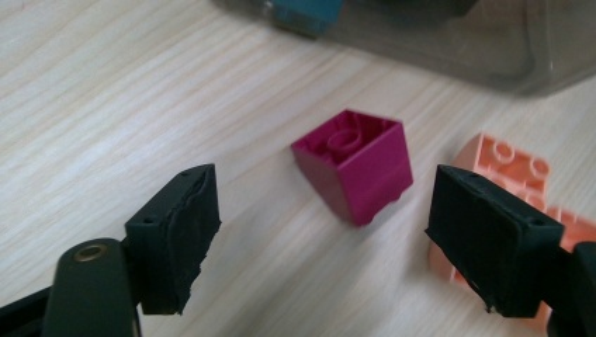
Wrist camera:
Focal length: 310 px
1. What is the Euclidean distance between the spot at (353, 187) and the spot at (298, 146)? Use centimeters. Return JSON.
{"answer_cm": 3.0}
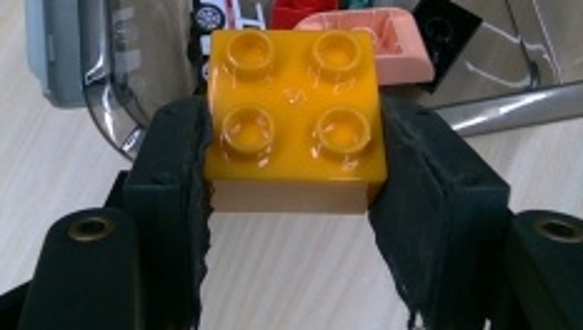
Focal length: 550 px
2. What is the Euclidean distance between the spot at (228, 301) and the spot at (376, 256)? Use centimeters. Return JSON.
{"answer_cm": 7.8}
